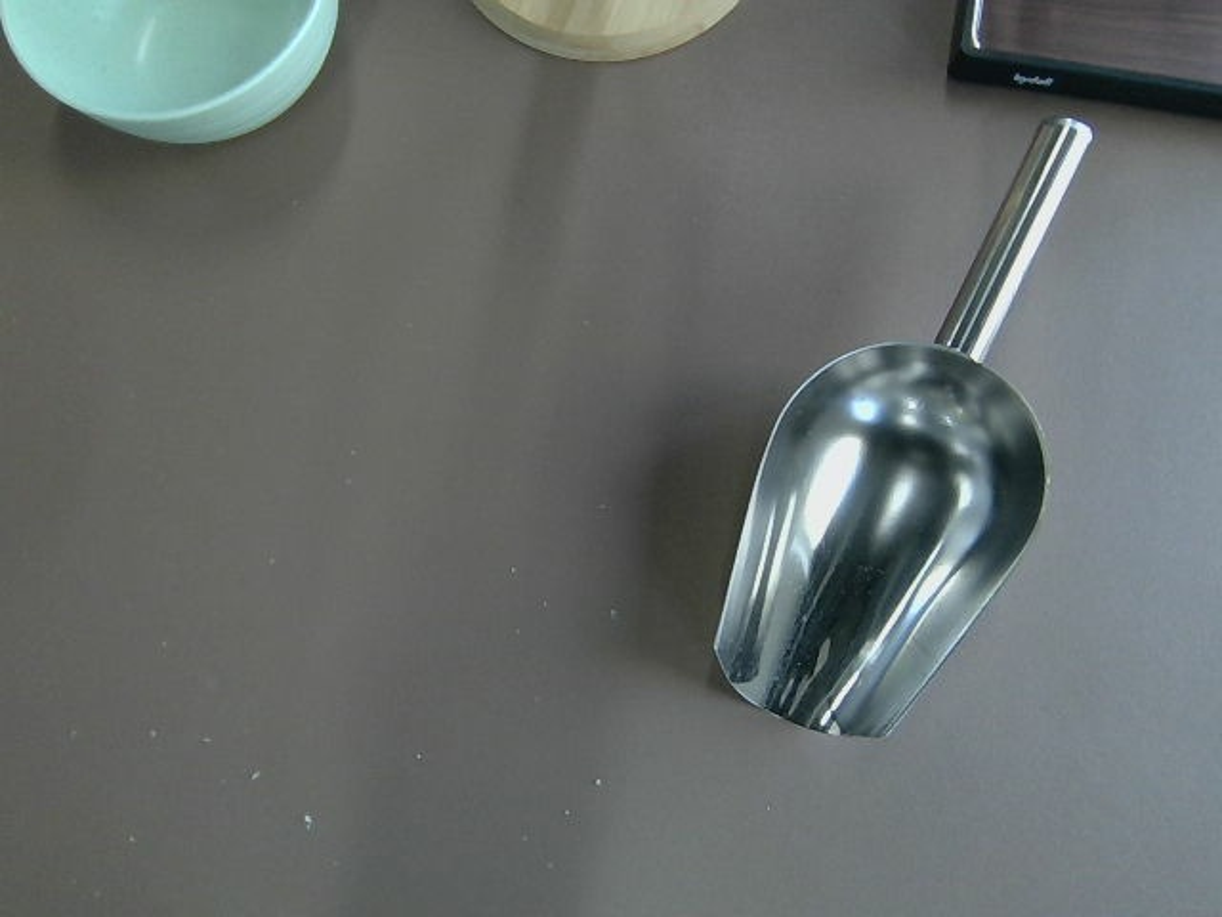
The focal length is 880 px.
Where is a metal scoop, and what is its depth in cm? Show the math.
Pixel: (902, 478)
Opposite edges: (784, 716), (1080, 125)
Size in the image = sqrt((1080 - 784)^2 + (716 - 125)^2) = 661 px
True size ≈ 23.7 cm
Depth = focal length * true size / size in the image = 880 * 23.7 / 661 = 31.6 cm
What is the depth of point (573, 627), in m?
0.348
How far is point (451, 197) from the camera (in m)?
0.383
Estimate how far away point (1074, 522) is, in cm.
34.6
